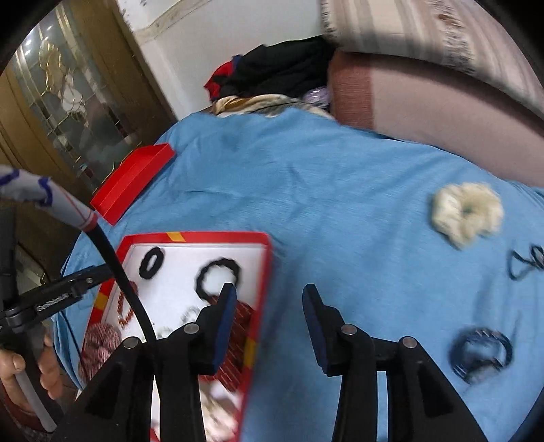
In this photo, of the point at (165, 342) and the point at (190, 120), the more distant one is the point at (190, 120).
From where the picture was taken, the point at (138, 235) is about 11 inches away.
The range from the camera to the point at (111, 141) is 27 inches.
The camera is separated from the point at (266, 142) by 14 inches.
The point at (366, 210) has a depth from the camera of 9 inches.
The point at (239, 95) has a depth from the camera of 19 inches.
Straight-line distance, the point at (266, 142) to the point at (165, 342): 14 inches.
